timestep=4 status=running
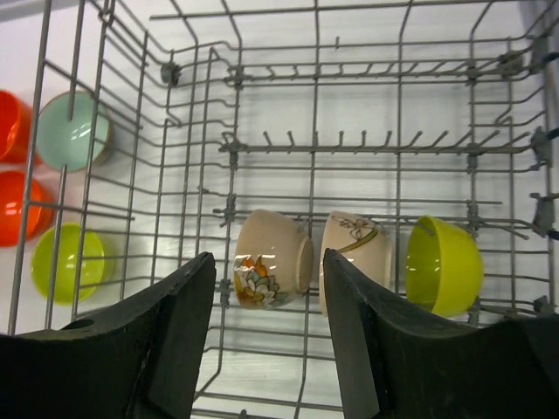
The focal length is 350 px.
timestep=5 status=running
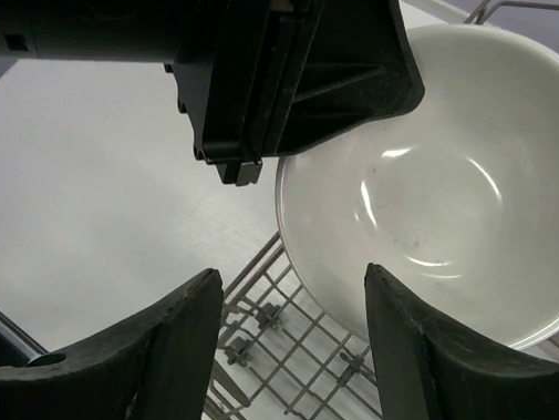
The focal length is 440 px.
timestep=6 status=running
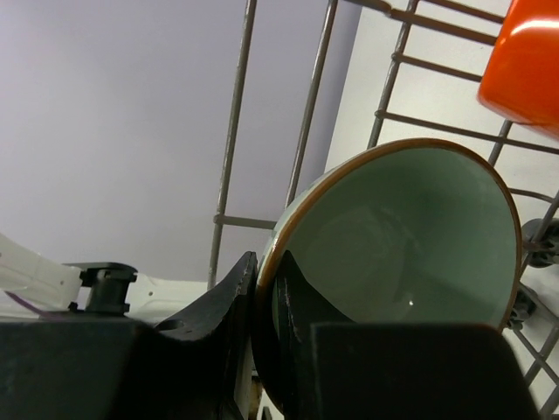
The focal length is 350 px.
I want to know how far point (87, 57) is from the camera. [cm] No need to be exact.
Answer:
67 cm
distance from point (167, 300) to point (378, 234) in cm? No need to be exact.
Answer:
43 cm
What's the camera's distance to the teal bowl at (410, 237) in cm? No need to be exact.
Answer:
18 cm
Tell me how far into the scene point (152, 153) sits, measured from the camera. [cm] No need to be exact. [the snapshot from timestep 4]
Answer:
51 cm
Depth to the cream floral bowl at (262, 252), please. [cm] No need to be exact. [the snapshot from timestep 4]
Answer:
34 cm
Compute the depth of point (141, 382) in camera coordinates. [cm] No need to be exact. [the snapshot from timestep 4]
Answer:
7 cm
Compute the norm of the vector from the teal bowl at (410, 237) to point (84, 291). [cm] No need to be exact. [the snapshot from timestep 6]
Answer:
53 cm
